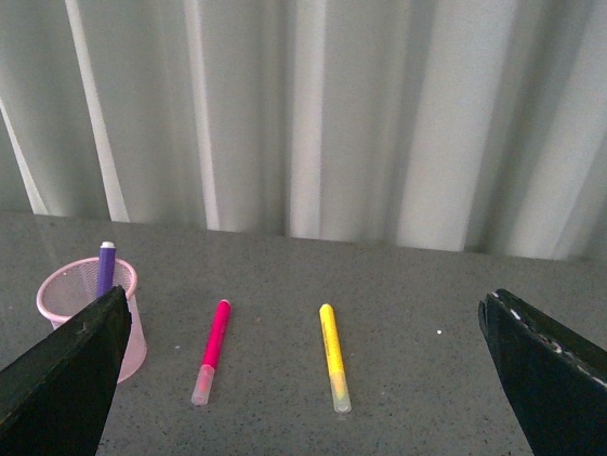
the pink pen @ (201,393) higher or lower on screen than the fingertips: Lower.
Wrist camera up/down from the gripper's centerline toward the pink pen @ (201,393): Down.
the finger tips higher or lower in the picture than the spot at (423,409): Higher.
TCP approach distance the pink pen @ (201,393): 19.2 cm.
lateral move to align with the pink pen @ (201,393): Left by 6.8 cm.
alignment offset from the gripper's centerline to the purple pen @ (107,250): Left by 16.5 cm, then down by 18.6 cm.
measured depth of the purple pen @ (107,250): 43.2 cm.
